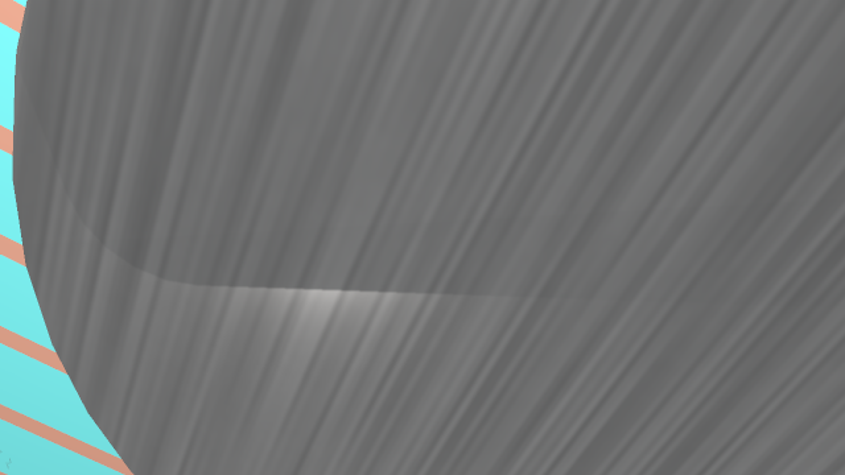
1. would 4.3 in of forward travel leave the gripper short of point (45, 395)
No
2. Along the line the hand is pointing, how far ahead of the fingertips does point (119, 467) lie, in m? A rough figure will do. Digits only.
0.06
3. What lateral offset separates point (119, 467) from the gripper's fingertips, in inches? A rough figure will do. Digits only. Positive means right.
-6
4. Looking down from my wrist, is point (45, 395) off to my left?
Yes
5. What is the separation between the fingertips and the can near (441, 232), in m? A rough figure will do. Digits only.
0.10
